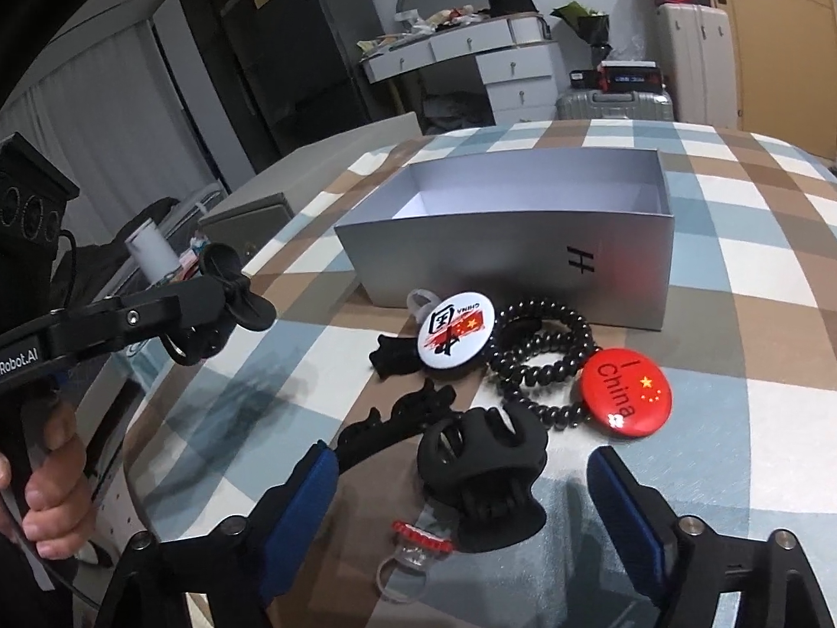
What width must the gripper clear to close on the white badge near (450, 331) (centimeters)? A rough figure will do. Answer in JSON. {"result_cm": 4}
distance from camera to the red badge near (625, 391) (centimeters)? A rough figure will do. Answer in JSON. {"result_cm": 14}
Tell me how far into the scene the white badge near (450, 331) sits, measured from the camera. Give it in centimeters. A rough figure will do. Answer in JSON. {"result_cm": 17}
